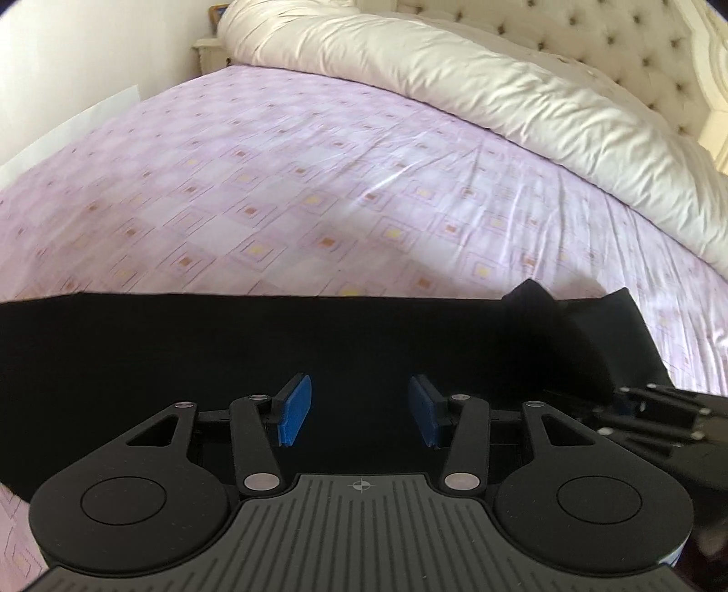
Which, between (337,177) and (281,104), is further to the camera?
(281,104)

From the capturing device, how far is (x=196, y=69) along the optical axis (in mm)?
1132

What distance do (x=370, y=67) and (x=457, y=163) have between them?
11.99 inches

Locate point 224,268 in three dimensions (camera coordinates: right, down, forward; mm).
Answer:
(-107, -32, 253)

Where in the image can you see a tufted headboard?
(637, 55)

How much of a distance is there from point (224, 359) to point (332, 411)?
0.071m

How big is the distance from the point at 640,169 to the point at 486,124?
0.297 metres

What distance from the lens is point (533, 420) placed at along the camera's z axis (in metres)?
0.084

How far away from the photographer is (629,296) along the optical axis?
276 millimetres

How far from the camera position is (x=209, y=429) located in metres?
0.090

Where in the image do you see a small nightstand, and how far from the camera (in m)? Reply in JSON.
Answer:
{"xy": [207, 55], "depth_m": 1.057}

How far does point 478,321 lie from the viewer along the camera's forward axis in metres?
0.236

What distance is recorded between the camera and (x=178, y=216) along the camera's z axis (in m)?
0.282

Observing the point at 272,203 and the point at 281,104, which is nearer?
the point at 272,203

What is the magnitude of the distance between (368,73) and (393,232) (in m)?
0.446

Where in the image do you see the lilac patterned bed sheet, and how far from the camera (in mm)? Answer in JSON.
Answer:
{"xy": [319, 182], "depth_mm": 340}

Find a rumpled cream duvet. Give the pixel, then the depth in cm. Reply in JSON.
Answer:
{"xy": [501, 91], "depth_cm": 46.7}

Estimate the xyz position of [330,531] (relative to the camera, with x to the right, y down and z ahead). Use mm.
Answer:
(-5, 38, 50)

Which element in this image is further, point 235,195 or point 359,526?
point 235,195

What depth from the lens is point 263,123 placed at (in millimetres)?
422

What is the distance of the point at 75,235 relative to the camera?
25.0 centimetres
